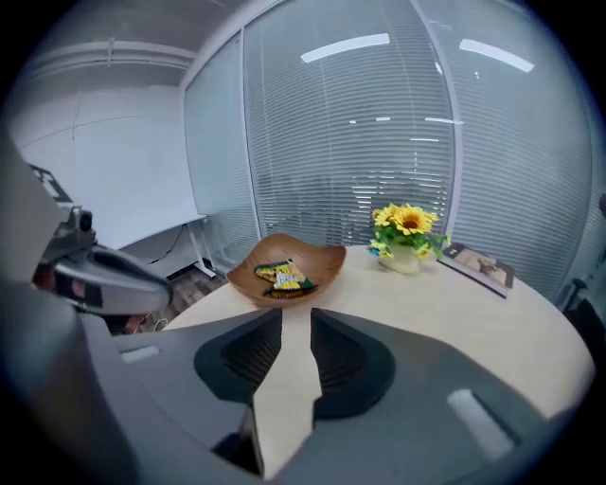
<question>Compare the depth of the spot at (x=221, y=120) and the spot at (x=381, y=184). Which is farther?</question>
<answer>spot at (x=221, y=120)</answer>
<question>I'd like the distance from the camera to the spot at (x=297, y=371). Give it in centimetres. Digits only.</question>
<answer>15.4</answer>
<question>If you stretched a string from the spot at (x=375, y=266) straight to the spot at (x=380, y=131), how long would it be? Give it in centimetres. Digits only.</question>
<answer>54.9</answer>
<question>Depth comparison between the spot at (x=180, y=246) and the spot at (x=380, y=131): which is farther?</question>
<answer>spot at (x=180, y=246)</answer>
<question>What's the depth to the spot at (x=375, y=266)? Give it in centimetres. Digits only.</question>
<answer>37.2</answer>
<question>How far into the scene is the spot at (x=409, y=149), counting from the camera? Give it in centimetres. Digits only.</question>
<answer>43.6</answer>
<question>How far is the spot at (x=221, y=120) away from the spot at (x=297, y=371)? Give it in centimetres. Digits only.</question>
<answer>144.2</answer>
